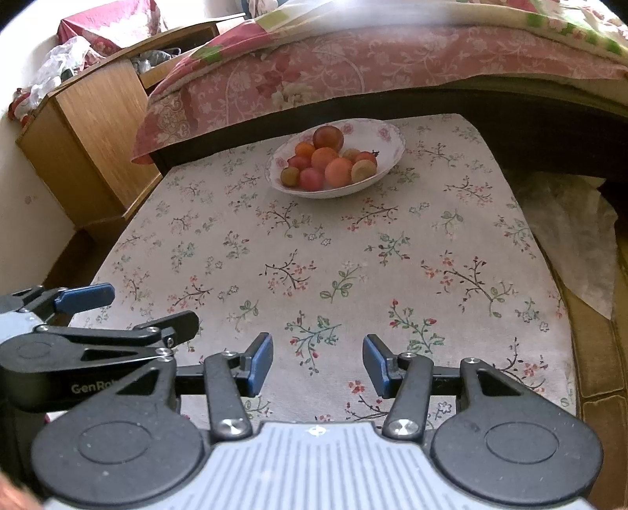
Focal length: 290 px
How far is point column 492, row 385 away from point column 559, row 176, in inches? 28 in
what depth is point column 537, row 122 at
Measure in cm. 35 cm
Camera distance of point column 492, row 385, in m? 0.07 m
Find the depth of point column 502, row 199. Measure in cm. 27 cm
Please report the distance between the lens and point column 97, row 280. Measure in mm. 374 mm
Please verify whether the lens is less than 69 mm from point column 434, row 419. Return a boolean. false
